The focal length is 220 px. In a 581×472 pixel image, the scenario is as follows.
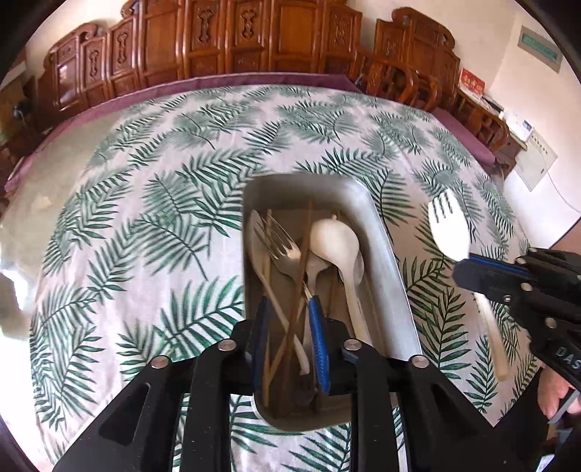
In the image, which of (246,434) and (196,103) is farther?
(196,103)

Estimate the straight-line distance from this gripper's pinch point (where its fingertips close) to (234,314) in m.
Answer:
0.077

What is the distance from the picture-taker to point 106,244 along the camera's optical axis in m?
0.201

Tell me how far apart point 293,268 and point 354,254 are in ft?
0.189

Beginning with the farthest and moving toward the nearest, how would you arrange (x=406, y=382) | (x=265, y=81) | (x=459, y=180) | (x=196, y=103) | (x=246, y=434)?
(x=265, y=81) → (x=196, y=103) → (x=459, y=180) → (x=246, y=434) → (x=406, y=382)

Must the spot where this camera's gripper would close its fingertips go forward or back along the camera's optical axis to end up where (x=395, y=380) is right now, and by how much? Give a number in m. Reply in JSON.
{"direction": "back", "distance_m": 0.066}

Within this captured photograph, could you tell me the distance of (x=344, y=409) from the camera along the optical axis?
0.483ft

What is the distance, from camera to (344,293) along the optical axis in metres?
0.202

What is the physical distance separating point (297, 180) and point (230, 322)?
0.146 meters

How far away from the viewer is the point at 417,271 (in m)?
0.229

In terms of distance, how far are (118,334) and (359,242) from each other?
26.6cm

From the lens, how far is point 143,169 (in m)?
0.271

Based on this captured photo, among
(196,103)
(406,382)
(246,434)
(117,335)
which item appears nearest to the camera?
(406,382)

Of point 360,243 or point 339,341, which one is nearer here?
point 339,341

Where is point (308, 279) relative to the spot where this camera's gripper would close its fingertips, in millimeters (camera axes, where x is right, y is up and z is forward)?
(17, 6, 68)

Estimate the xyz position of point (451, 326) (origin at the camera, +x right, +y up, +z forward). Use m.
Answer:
(0.184, -0.091, 0.195)

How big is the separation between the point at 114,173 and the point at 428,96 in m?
1.018

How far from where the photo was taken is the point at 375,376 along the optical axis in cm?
6.0

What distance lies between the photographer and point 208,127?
336 millimetres

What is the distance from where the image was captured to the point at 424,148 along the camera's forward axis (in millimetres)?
395

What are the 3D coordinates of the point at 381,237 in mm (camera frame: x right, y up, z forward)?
(80, 8, 186)

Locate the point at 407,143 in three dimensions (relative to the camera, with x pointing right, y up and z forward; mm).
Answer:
(249, 220, 391)

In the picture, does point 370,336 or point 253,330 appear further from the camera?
point 370,336

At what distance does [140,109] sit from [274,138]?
39.8cm

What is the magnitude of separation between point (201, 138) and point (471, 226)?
0.480m

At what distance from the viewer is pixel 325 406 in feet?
0.489

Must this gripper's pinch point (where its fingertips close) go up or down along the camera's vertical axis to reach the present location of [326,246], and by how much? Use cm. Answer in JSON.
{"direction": "up", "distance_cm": 3.6}
